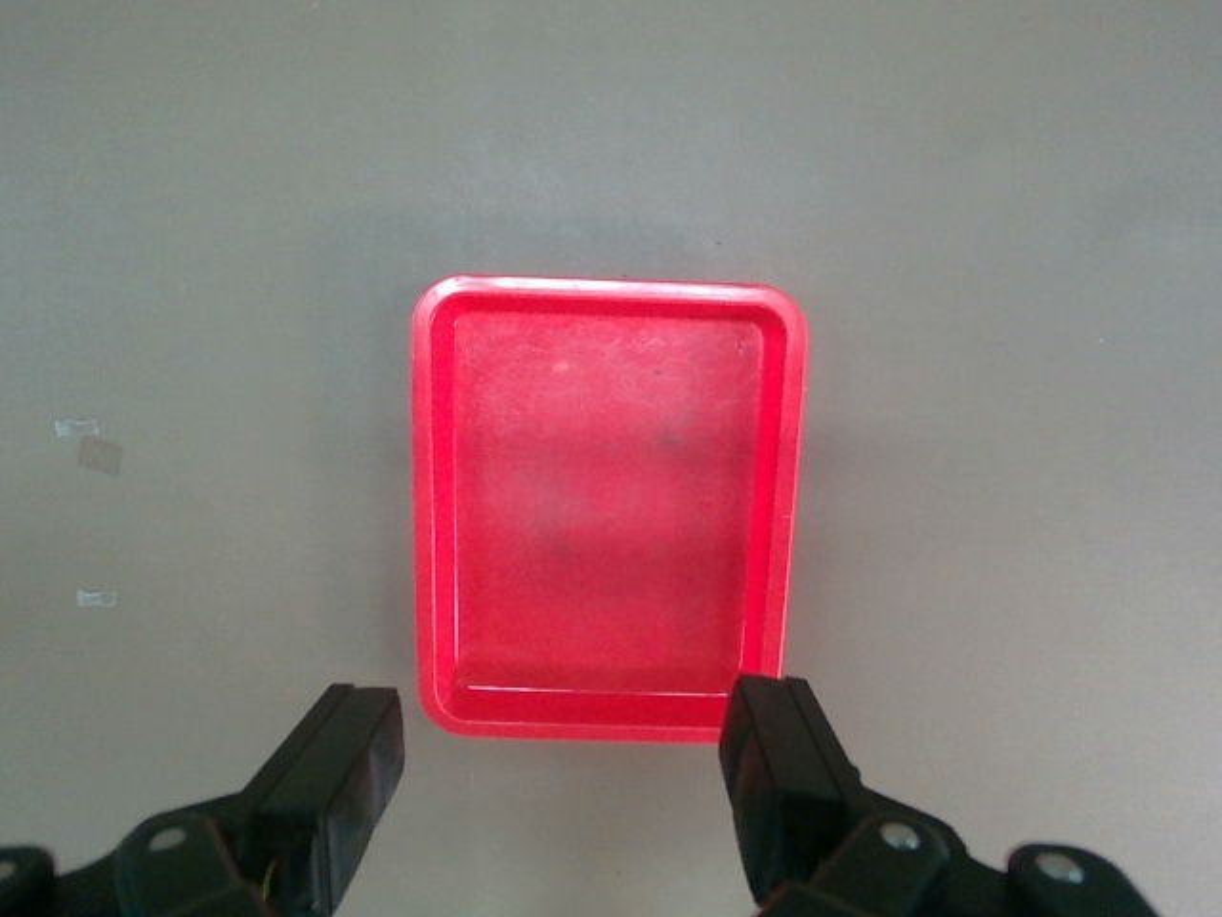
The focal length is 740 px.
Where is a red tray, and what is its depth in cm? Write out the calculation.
Location: (604, 425)
Opposite edges: (596, 739), (610, 280)
Apparent size = sqrt((610 - 596)^2 + (739 - 280)^2) = 459 px
Real size: about 33.0 cm
Distance = focal length * real size / apparent size = 740 * 33.0 / 459 = 53.2 cm
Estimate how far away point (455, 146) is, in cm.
49.6
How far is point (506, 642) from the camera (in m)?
0.559
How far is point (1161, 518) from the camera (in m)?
0.544
